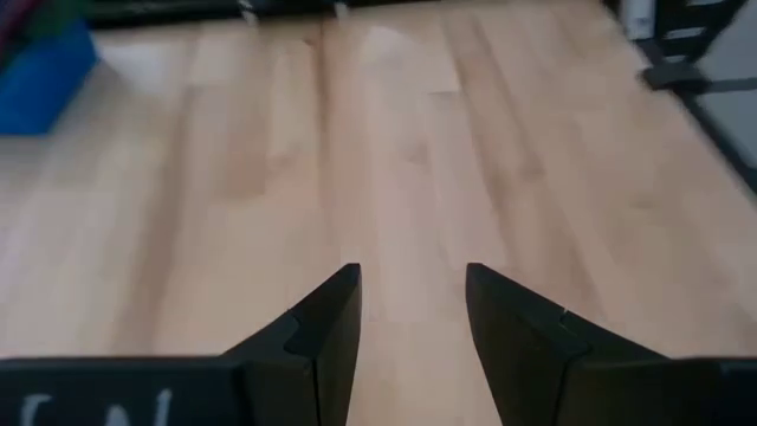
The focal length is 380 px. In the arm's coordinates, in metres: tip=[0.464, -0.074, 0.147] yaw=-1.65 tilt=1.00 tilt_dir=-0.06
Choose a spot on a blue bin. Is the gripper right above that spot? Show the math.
Blue bin: pixel (43, 76)
Going straight down, the gripper lands at: (406, 399)
Gap right in the picture ~ -0.334 m
Gap up in the picture ~ 0.271 m
Picture right, in the arm's axes = (cos(yaw), sin(yaw)) = (cos(-1.65), sin(-1.65)) = (-0.079, -0.997)
Picture up, in the arm's axes = (-sin(yaw), cos(yaw)) = (0.997, -0.079)
Move = gap right * picture right + gap up * picture up = -0.334 * (-0.079, -0.997) + 0.271 * (0.997, -0.079) = (0.297, 0.312) m
Goal = tip + move = (0.464, -0.074) + (0.297, 0.312) = (0.761, 0.238) m
Distance to move = sqrt(0.297**2 + 0.312**2) = 0.431 m
Lined up (within 0.02 m)? 0.431 >= 0.02, so no
